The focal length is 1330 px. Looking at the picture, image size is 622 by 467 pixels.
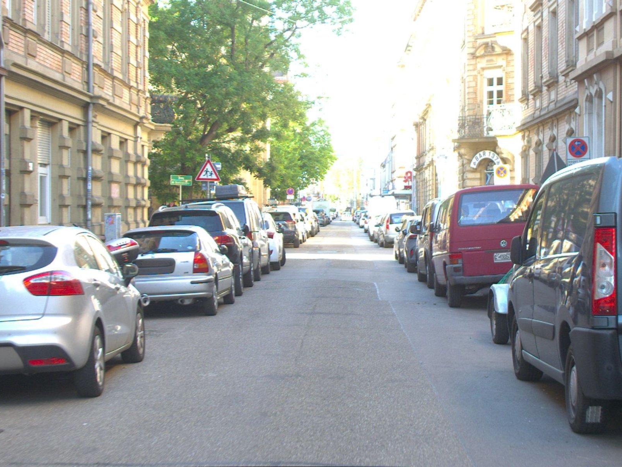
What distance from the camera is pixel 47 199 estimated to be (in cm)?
2808

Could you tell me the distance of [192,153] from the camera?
5610 centimetres

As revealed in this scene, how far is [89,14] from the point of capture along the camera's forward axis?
106 feet

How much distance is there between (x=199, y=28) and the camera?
176 feet

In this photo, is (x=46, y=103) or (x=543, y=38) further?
(x=543, y=38)

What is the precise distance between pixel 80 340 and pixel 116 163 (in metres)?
25.7

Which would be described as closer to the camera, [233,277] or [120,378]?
[120,378]

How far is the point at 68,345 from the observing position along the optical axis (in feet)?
35.0

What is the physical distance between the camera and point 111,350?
1143cm

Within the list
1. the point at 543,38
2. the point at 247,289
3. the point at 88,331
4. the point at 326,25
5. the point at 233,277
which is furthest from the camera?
the point at 326,25

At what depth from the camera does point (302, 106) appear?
6236cm

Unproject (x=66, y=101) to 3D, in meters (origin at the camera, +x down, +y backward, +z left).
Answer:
(-2.91, -29.46, 5.42)

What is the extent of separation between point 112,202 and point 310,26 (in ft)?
81.0

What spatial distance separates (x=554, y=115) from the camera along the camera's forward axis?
3637 centimetres

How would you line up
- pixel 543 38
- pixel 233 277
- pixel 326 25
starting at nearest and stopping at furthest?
1. pixel 233 277
2. pixel 543 38
3. pixel 326 25

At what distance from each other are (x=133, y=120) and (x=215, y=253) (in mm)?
18448

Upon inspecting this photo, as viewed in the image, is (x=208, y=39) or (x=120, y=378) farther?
(x=208, y=39)

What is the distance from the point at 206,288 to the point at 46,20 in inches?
439

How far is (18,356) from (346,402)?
105 inches

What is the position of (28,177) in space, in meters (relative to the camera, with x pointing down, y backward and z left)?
(-1.12, -26.74, 5.68)

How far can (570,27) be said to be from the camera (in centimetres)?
3480

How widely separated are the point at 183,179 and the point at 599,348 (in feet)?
160

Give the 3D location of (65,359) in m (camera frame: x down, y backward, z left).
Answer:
(1.00, -10.61, 1.96)
